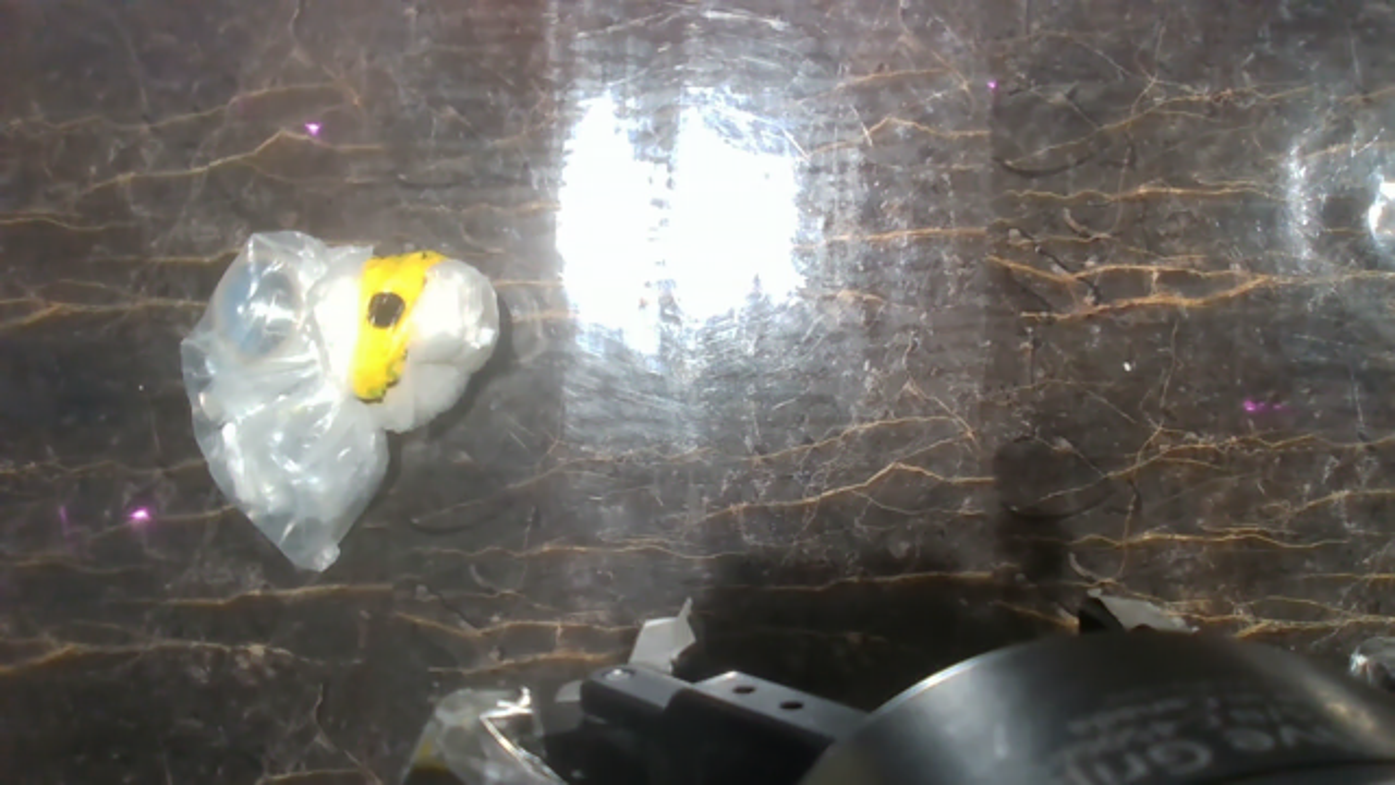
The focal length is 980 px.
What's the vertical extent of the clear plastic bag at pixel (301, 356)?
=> approximately 0.063 m
